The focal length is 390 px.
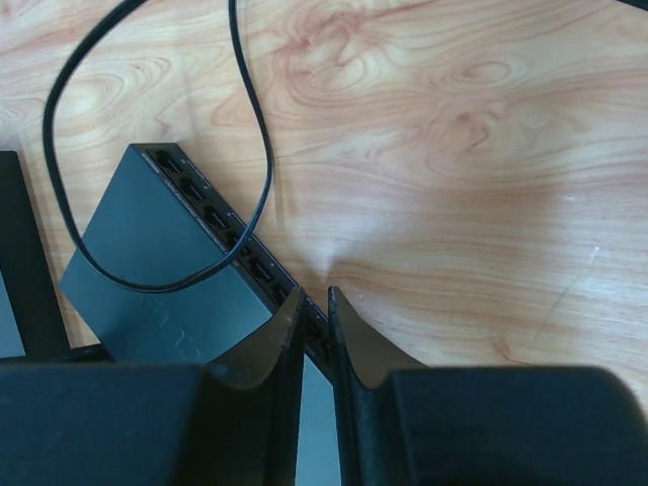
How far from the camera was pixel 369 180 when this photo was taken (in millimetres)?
143

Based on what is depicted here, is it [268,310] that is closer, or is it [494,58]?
[494,58]

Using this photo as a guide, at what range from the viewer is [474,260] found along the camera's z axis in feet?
0.440

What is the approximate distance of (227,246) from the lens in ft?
0.503

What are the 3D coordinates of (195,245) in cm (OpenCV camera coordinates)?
(-4.9, 0.2, 15.5)

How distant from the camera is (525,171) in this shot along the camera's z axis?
0.121m

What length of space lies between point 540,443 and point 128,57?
8.21 inches

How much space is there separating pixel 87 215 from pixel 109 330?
70 mm

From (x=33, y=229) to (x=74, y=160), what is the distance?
0.064 metres

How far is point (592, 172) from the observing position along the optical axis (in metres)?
0.113

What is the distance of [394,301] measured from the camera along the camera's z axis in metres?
0.151

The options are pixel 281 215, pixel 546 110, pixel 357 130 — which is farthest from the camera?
pixel 281 215

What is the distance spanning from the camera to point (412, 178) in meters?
0.136

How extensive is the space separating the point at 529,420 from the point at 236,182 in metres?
0.153

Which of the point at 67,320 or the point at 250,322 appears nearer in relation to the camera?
the point at 250,322

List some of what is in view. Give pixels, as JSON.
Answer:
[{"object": "thin black cable", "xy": [263, 132]}]

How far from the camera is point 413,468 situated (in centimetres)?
3.3

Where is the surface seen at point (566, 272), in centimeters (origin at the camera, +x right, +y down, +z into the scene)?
(7.8, 1.0, 12.2)
